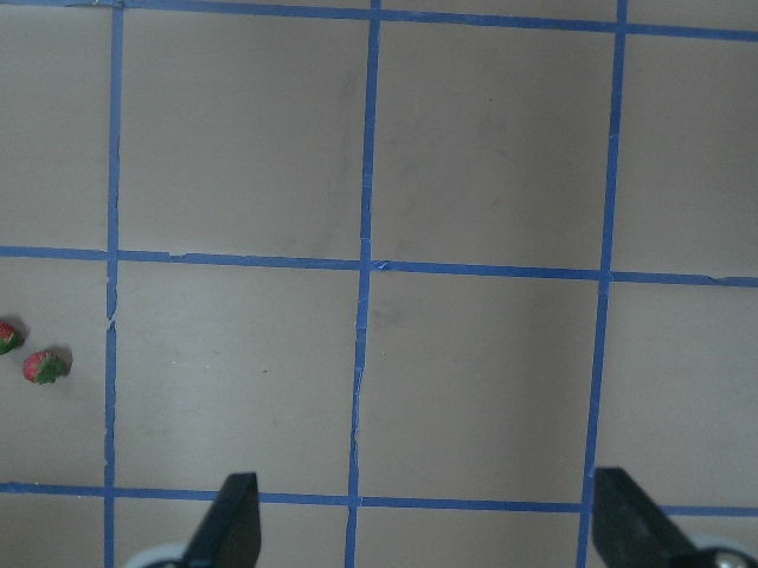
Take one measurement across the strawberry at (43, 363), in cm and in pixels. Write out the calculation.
Physical span ≈ 2.9 cm
Opposite edges: (42, 352), (46, 382)
Span in the image = √((46 - 42)² + (382 - 352)²) = 30 px
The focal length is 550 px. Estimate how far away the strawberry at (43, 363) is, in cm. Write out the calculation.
Distance from the camera = focal length × physical span / span in the image = 550 × 2.9 / 30 = 53.2 cm
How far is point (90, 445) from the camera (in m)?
0.542
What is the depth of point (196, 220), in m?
0.530
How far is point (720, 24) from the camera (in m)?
0.527
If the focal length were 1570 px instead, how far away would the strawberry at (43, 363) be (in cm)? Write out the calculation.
Distance from the camera = focal length × physical span / span in the image = 1570 × 2.9 / 30 = 151.8 cm
